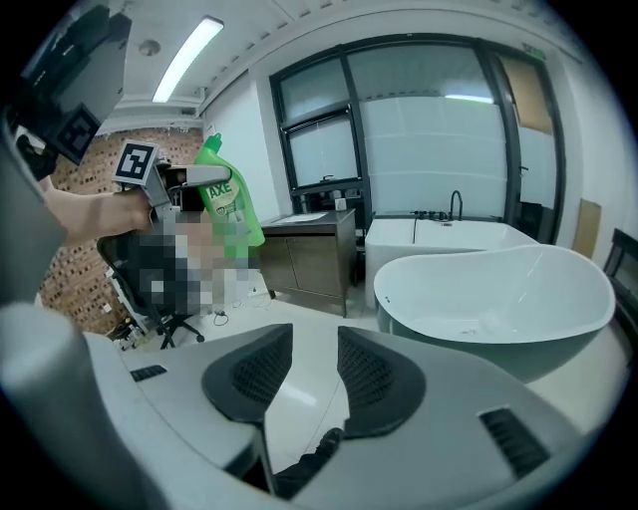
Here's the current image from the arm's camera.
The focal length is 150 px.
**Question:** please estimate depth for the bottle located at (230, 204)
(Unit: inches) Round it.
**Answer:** 9

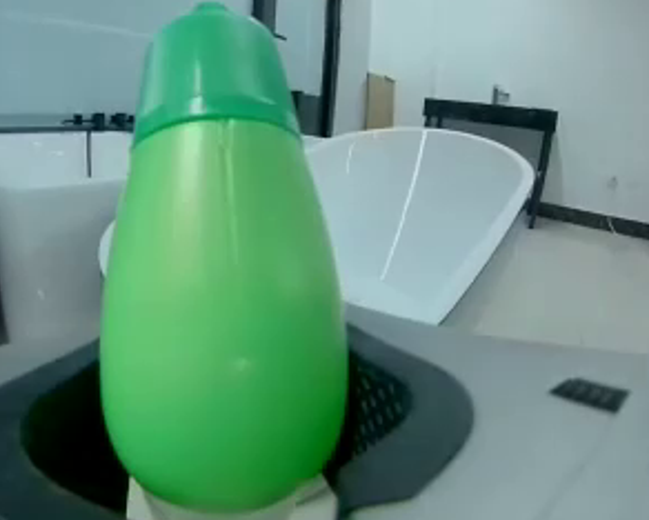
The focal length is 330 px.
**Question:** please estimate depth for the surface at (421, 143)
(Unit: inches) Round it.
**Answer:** 49

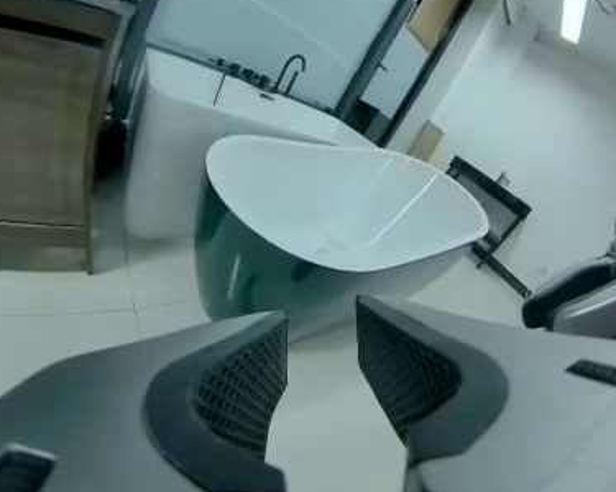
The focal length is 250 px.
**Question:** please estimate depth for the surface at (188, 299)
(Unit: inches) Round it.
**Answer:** 31

